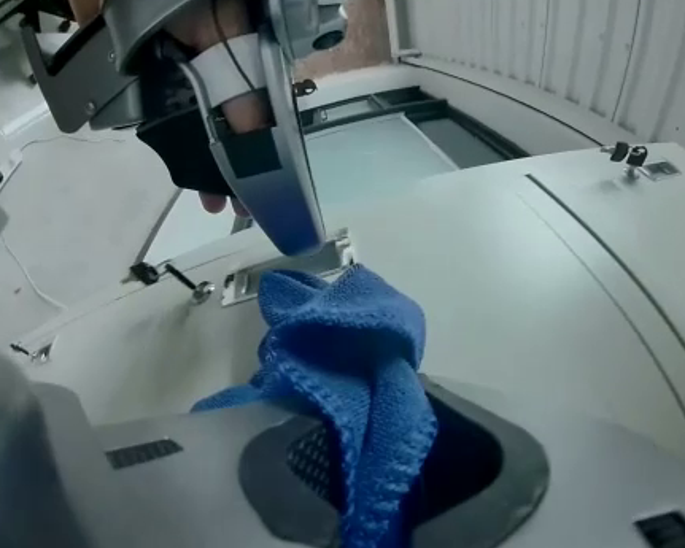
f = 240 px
Length of the straight line joining the spot at pixel (x=537, y=235) and the cloth at (x=353, y=374) in millimetres? (Use "NOT_FOUND" if it's out of view.)
157
Report the point-to-point distance between the spot at pixel (x=596, y=135) and the spot at pixel (x=599, y=113). I need it in millimetres.
302
Guess how far the spot at pixel (x=553, y=158) is from the lens. I need it in millimetres.
179
